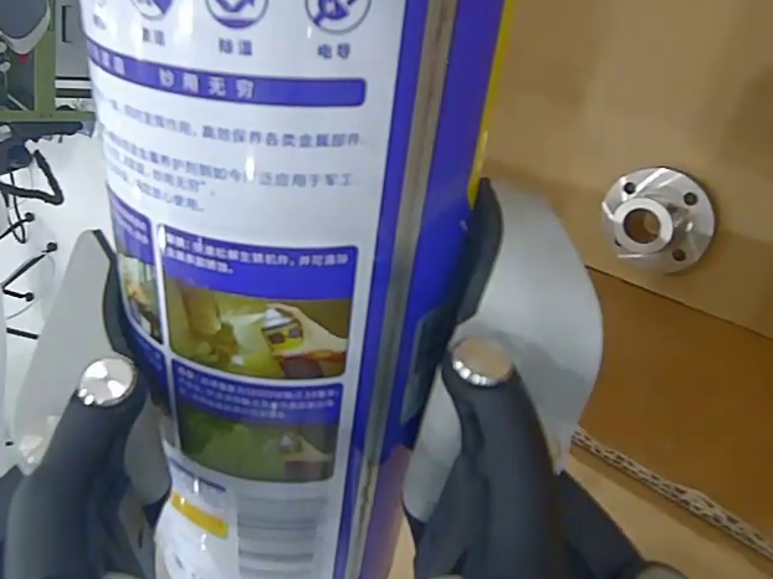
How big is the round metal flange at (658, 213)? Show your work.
True span ≈ 5.8 cm
Edge pixels: (645, 169), (677, 273)
Span in pixels = √((677 − 645)² + (273 − 169)²) = 109 px
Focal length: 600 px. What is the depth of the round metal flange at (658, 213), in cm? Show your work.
Distance = focal length × true span / span in pixels = 600 × 5.8 / 109 = 31.9 cm
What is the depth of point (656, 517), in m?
0.187
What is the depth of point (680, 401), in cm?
24.2
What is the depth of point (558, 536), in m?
0.066
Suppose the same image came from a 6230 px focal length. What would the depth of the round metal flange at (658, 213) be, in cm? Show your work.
Distance = focal length × true span / span in pixels = 6230 × 5.8 / 109 = 331.5 cm
